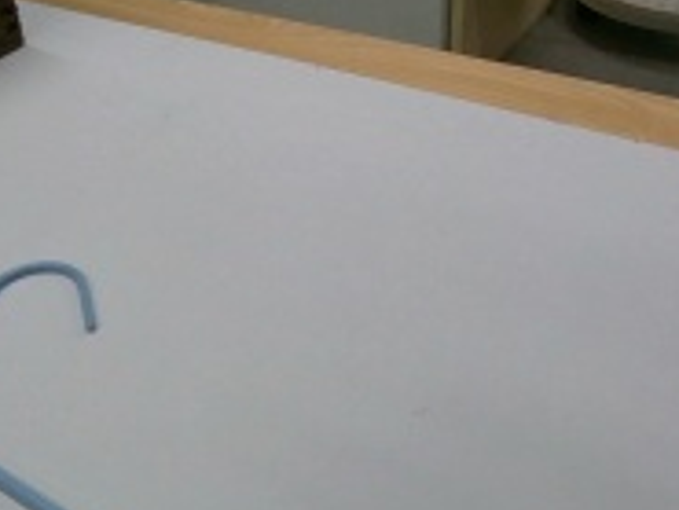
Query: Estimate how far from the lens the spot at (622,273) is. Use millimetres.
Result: 351 mm
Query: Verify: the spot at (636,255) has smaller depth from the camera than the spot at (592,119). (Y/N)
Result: Y
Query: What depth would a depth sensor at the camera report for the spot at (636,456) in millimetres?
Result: 278 mm
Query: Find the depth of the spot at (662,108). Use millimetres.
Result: 485 mm
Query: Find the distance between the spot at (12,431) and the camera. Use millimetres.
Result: 289 mm
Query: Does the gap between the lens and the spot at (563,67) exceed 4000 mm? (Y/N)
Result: N
